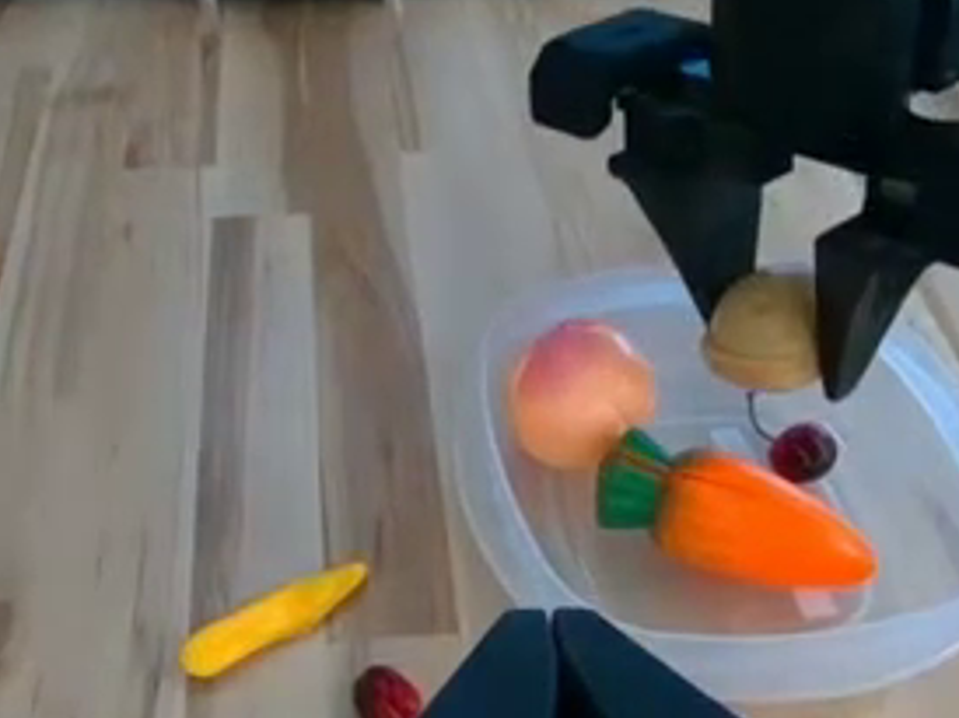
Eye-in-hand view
Would a ruler show the peach at 582,383 as wider than 9 centimetres? Yes or no?

No

What's the depth to the peach at 582,383? Roughly is fine. Spell it out.

Forty centimetres

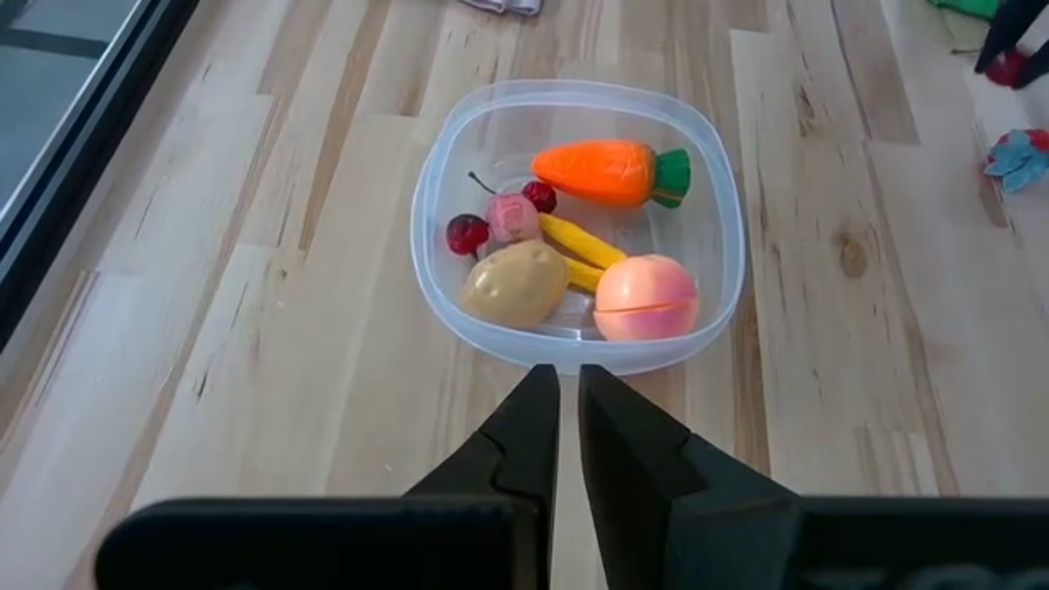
Would a ruler show the tan potato as wider than 10 centimetres? Yes or no?

No

What's the depth to the carrot at 610,171? Roughly is fine. Spell it out.

Thirty centimetres

